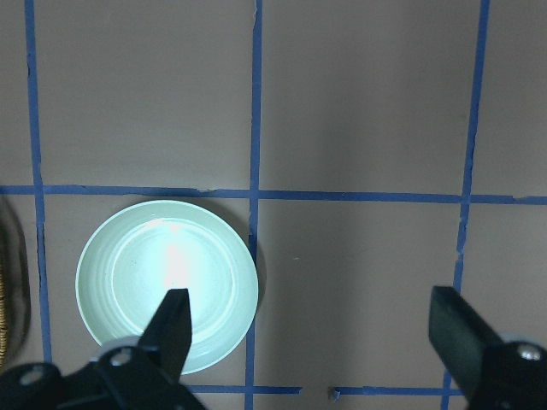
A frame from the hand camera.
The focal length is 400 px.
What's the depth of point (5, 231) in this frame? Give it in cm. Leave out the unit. 45.1
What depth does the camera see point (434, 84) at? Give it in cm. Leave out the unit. 43.6
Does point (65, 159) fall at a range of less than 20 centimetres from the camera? No.
